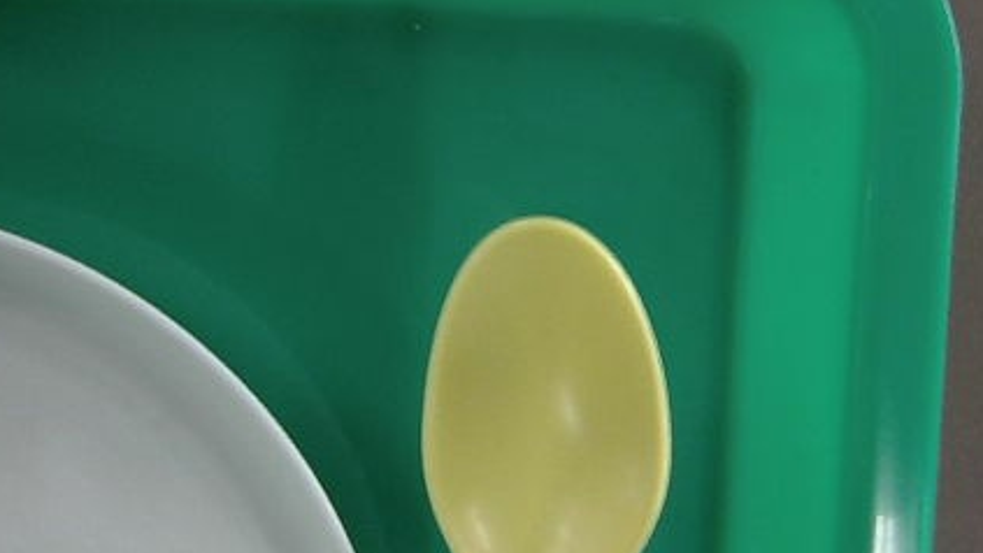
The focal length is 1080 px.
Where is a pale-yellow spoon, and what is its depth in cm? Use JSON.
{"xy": [547, 414], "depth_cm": 15.3}
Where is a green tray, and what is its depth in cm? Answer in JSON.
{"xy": [826, 205], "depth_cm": 18.3}
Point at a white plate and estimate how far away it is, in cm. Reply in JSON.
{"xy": [38, 507], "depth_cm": 18.9}
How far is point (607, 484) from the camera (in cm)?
14.9
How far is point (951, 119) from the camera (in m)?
0.172
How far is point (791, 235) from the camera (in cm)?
19.1
